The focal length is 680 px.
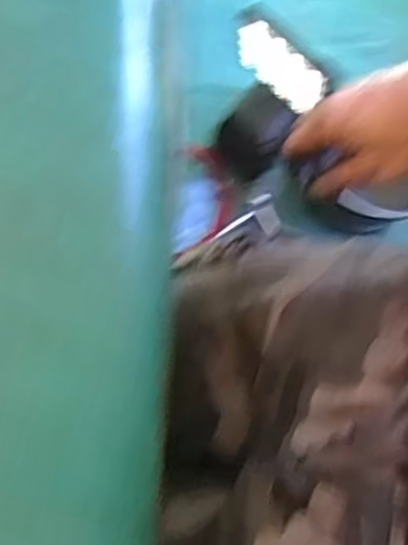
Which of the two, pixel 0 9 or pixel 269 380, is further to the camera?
pixel 269 380

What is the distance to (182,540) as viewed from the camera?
1.679 feet

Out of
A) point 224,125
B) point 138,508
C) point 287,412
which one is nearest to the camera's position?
point 138,508

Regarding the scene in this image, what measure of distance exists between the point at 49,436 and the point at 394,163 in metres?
0.29

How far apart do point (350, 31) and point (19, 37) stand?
60.9cm

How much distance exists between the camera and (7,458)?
371 millimetres

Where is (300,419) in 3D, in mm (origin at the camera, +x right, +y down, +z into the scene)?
(67, 105, 498)

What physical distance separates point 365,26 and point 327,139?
50.1cm

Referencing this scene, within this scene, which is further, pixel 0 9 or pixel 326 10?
pixel 326 10

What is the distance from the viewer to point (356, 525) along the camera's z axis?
44.8 cm

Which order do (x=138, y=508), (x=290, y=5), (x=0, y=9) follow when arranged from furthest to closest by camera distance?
(x=290, y=5) > (x=0, y=9) > (x=138, y=508)

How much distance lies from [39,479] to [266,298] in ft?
0.77

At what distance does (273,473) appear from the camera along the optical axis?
494 mm

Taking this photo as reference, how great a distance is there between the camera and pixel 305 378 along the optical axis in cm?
50.0

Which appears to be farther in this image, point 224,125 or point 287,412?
point 224,125

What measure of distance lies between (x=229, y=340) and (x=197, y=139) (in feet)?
1.18

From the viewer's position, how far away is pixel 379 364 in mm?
487

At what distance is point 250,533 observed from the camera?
1.593 feet

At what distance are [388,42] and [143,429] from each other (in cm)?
68.5

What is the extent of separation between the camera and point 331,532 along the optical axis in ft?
1.51

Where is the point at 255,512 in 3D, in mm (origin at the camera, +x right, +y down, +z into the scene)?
(35, 170, 491)

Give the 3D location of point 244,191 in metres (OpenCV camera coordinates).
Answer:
(0.046, -0.097, 0.821)

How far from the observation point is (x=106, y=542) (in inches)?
14.48
